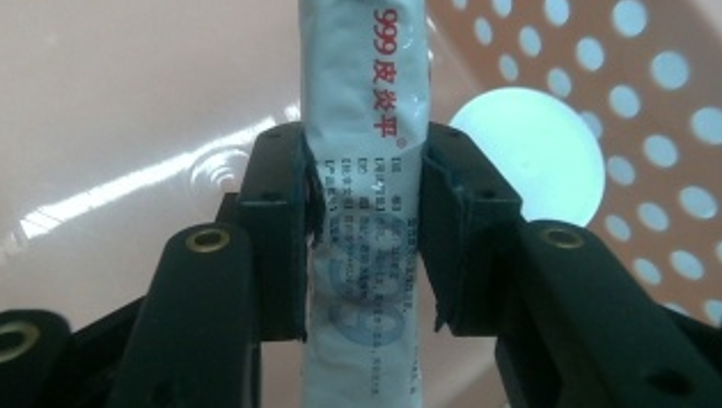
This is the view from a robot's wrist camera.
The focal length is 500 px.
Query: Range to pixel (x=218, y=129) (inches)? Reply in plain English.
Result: That's 6.7 inches.
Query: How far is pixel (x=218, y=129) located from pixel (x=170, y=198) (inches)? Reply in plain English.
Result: Estimated: 1.1 inches.
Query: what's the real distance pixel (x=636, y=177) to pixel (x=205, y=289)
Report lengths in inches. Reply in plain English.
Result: Roughly 4.8 inches.
